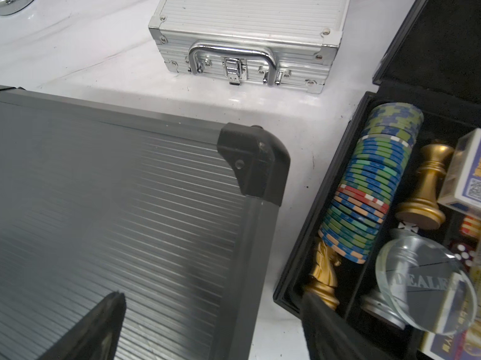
### What's the planar correction from the current tool axis to the small silver case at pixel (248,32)?
1.3 inches right, 4.9 inches up.

